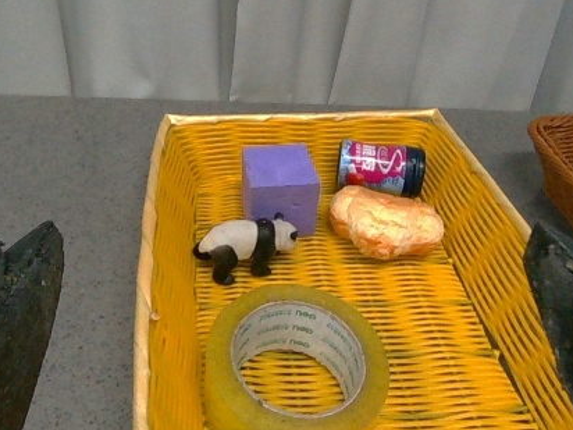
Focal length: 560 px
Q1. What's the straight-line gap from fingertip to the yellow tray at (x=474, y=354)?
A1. It measures 36.4 cm.

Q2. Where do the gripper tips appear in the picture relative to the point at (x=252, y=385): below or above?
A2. The gripper tips appear above the point at (x=252, y=385) in the picture.

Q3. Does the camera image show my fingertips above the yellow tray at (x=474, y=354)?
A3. Yes.

